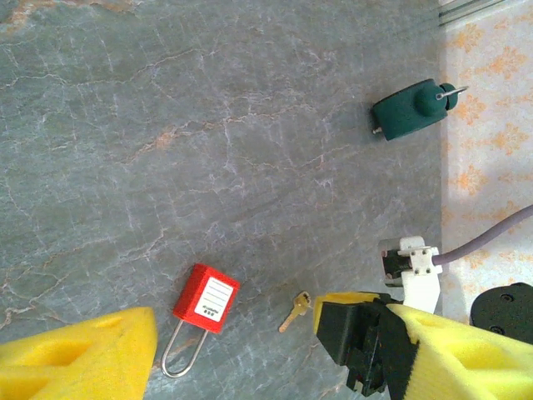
Suppose the camera faces due south. Is the red padlock on the east or west side of the key @ (293, 311)? Answer in JSON.
=> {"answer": "east"}
If you tore the picture into two strips with a vertical tear separating the red padlock from the key @ (293, 311), which strip would the red padlock be on, the right or left strip? Answer in JSON.
=> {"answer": "left"}
